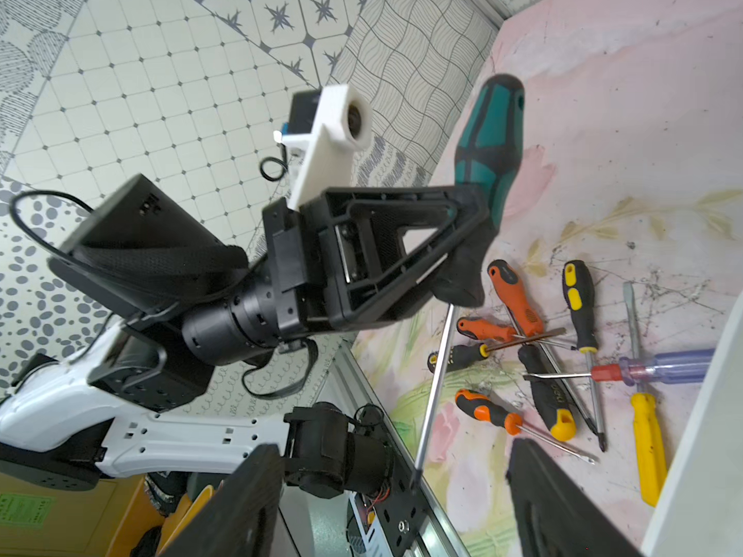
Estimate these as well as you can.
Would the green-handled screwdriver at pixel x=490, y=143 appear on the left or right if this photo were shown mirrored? Left.
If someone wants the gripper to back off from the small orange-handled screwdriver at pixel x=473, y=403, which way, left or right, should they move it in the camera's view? Left.
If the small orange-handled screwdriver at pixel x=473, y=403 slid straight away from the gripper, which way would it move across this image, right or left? Right.
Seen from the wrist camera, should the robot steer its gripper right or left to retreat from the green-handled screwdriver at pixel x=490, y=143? Left.
